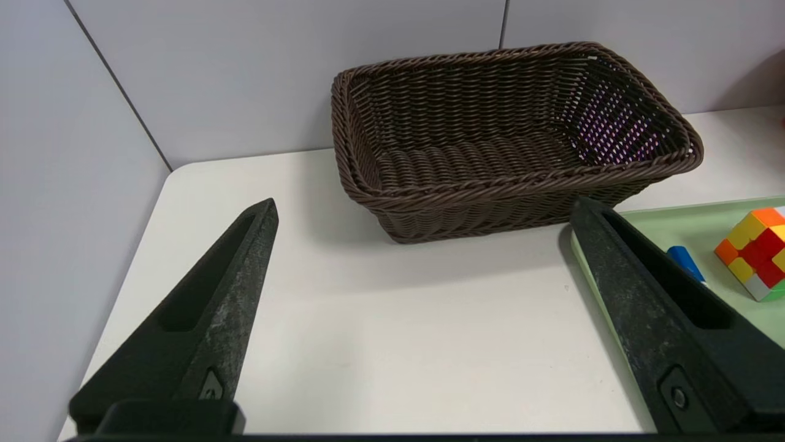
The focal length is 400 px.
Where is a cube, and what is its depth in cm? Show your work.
Position in the image: (750, 250)
Edge pixels: (749, 212), (749, 293)
Apparent span = 293 − 212 = 81 px
True span ≈ 6.9 cm
Distance = focal length × true span ÷ apparent span = 400 × 6.9 ÷ 81 = 34.1 cm
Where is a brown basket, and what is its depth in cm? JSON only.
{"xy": [481, 135], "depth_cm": 47.0}
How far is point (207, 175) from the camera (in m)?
0.47
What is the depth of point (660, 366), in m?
0.08
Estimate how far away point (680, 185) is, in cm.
42.2
